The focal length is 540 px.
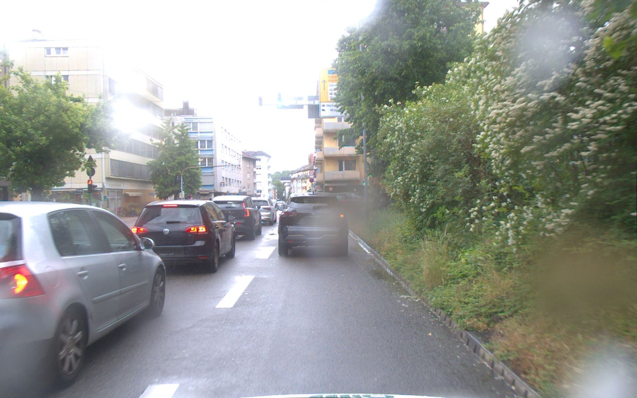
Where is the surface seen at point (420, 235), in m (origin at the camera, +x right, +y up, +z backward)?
(1.98, -0.78, -10.97)

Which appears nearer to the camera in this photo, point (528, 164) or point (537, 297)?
point (537, 297)

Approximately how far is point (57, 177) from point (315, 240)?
2293 centimetres

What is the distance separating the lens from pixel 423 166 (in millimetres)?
10542

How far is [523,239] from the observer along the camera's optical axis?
6633mm

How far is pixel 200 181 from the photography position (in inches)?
2906

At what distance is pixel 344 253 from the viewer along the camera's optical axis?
13145 millimetres

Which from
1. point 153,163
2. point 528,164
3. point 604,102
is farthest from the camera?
point 153,163

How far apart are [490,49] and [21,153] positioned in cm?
2653

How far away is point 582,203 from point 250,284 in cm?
588

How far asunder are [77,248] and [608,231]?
4.56 meters

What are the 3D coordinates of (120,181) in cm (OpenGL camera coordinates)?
(-2488, 165, -6574)

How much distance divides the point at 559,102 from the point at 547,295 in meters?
1.75

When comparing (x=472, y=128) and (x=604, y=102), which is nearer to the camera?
(x=604, y=102)

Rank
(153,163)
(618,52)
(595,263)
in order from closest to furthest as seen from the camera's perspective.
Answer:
1. (618,52)
2. (595,263)
3. (153,163)

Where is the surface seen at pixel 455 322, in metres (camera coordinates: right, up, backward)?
(1.58, -1.46, -6.44)

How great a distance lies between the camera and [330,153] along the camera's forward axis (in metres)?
66.4

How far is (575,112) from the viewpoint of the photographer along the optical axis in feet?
17.1

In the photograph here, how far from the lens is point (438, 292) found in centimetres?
714

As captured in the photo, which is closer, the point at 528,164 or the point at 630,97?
the point at 630,97

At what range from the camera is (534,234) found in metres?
6.08

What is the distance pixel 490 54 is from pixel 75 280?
16.3 ft

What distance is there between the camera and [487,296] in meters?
6.15
